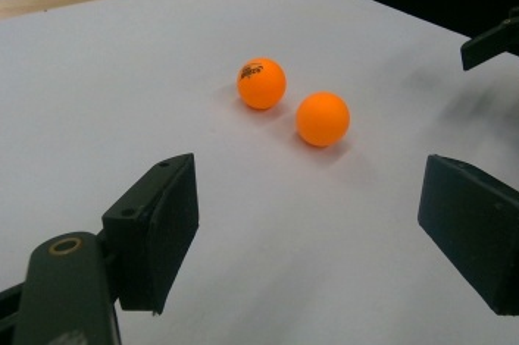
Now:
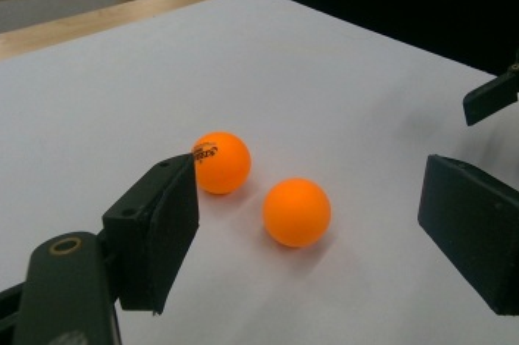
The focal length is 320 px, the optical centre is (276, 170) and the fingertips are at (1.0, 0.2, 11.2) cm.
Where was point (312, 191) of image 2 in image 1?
[336, 103]
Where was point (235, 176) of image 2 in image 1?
[274, 94]
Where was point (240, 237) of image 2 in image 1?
[276, 139]
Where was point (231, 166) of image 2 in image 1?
[271, 85]
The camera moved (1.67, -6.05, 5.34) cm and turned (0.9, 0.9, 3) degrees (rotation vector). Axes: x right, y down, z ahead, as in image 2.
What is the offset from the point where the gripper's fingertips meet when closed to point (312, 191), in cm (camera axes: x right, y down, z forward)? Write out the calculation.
Match in image 1: (336, 103)
Lens distortion: small
Without the rotation = (336, 103) rotated by (-0.9, -0.9, -3) degrees = (327, 106)
Shift in y = 106 - 191 = -85 px
Pixels from centre = 106 - 170 = -64 px
Depth = (focal length * move down - pixels from centre * move ahead) / shift = (320 * (-6.05) - (-64) * 5.34) / (-85) = (-1936 - (-341.76)) / (-85) = -1594.24 / (-85) = 18.8 cm
Right of the camera = (x - centre x) * depth / focal length = (312 - 276) * 18.8 / 320 = 2.1 cm
Down from the camera = (y - centre y) * depth / focal length = (191 - 170) * 18.8 / 320 = 1.2 cm
From the fingertips = (right, down, depth) - fingertips = (2.1, 1.2, 18.8) - (1.0, 0.2, 11.2) = (1.1, 1.0, 7.6) cm
Between the fingers? no
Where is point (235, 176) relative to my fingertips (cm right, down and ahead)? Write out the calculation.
Match in image 1: (274, 94)
Lens distortion: small
Without the rotation = (274, 94) rotated by (-0.9, -0.9, -3) degrees = (265, 100)
Shift in y = 100 - 176 = -76 px
Pixels from centre = 100 - 170 = -70 px
Depth = (focal length * move down - pixels from centre * move ahead) / shift = (320 * (-6.05) - (-70) * 5.34) / (-76) = (-1936 - (-373.8)) / (-76) = -1562.2 / (-76) = 20.6 cm
Right of the camera = (x - centre x) * depth / focal length = (235 - 276) * 20.6 / 320 = -2.6 cm
Down from the camera = (y - centre y) * depth / focal length = (176 - 170) * 20.6 / 320 = 0.4 cm
From the fingertips = (right, down, depth) - fingertips = (-2.6, 0.4, 20.6) - (1.0, 0.2, 11.2) = (-3.6, 0.2, 9.4) cm
Between the fingers? no
